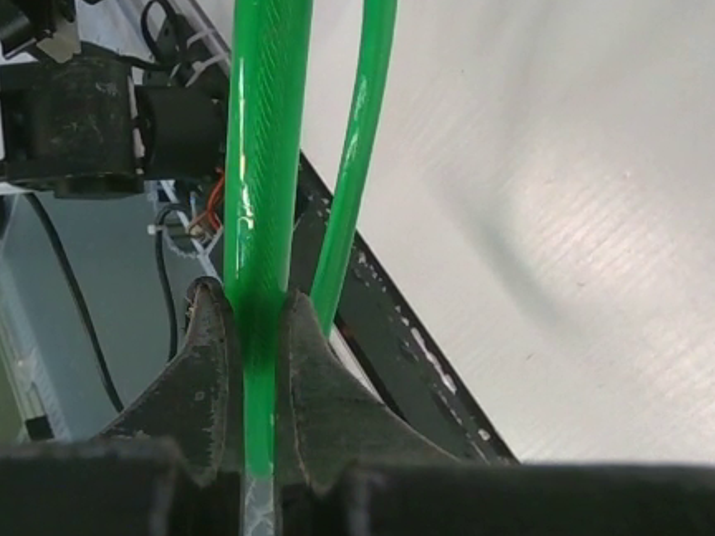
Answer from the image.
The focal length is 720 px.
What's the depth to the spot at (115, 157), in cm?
38.2cm
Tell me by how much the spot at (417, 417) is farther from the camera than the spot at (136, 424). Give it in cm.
31.2cm
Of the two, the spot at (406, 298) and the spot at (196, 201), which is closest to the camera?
the spot at (406, 298)
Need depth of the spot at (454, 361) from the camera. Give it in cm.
37.1cm
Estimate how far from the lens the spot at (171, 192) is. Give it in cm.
53.3cm
